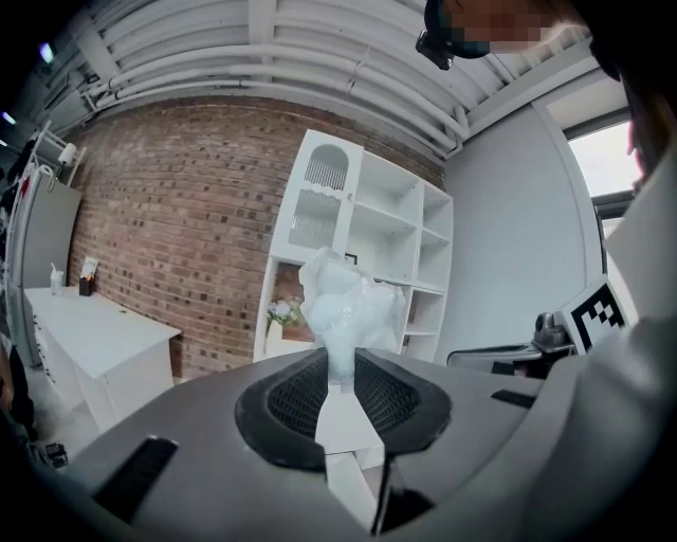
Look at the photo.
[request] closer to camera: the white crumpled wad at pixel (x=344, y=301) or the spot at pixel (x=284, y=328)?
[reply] The white crumpled wad at pixel (x=344, y=301) is nearer.
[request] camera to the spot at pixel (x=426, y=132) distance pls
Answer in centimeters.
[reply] 91.4 centimeters from the camera.
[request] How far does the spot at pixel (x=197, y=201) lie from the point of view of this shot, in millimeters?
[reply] The spot at pixel (x=197, y=201) sits about 708 millimeters away.
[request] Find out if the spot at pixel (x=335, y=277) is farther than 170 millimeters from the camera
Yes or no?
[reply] no
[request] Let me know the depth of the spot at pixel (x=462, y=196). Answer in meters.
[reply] The depth is 1.068 meters.
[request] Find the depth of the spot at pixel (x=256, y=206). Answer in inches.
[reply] About 32.2 inches from the camera.
